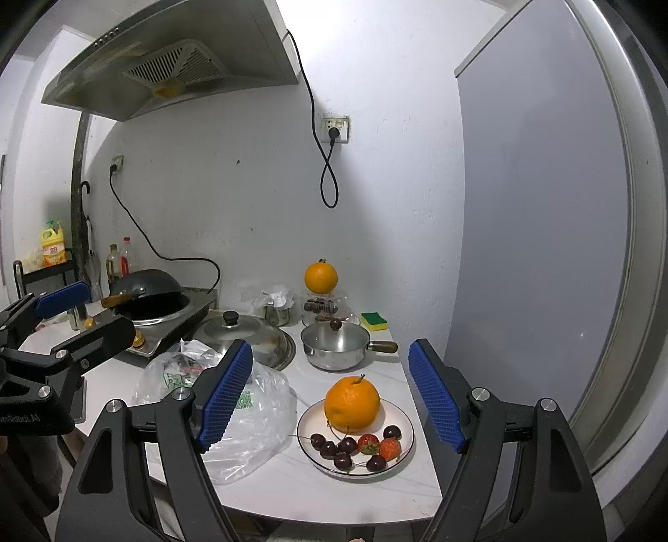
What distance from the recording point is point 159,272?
740mm

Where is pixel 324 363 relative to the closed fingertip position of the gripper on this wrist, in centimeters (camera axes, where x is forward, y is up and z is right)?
(43.0, -16.8, -1.4)

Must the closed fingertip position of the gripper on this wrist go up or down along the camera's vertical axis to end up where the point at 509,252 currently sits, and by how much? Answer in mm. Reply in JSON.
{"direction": "up", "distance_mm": 77}

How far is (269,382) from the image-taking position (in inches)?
16.85

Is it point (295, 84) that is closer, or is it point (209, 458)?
point (209, 458)

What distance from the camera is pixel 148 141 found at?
0.79 metres

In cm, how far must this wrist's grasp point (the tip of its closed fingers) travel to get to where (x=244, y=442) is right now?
33.0

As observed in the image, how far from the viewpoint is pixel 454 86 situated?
0.68 meters

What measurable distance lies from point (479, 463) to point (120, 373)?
0.70 metres

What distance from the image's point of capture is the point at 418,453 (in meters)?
0.32

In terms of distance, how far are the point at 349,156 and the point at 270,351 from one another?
0.63m

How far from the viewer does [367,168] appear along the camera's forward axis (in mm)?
781

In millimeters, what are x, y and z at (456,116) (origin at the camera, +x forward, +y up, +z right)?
(713, 563, 453)

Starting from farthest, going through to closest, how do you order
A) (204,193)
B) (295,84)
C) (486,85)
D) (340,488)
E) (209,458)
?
(204,193)
(295,84)
(486,85)
(209,458)
(340,488)

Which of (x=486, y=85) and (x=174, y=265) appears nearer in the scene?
(x=486, y=85)

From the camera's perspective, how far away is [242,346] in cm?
11.1

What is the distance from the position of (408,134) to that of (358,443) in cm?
86.6

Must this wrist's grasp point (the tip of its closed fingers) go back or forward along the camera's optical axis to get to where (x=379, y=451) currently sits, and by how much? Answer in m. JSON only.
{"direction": "forward", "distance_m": 0.184}

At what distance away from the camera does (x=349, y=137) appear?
76.1 cm

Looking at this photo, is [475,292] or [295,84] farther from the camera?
[295,84]

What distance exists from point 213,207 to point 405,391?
2.729ft

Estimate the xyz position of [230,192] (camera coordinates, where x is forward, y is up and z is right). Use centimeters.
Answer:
(82.2, 28.2, -34.8)

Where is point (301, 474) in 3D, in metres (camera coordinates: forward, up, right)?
(0.291, -0.295, -0.042)

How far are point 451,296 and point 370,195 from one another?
0.46m

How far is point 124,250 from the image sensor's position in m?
0.80

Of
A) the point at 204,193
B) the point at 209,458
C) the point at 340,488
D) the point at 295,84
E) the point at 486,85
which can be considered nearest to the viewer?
the point at 340,488

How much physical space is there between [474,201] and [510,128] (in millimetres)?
215
